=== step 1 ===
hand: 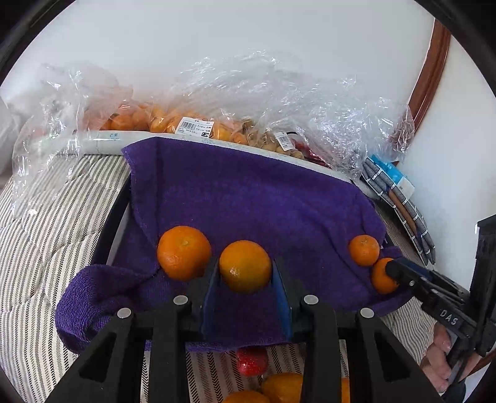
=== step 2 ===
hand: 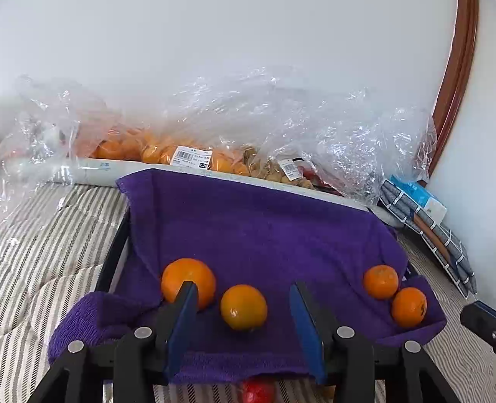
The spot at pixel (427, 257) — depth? 14 inches
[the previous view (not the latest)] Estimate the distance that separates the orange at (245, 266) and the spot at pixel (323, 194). 8 inches
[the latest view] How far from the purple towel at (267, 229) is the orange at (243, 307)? 5 inches
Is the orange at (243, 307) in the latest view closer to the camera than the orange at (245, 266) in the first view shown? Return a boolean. false
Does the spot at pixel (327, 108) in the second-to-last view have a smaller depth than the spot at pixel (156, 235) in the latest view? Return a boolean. false
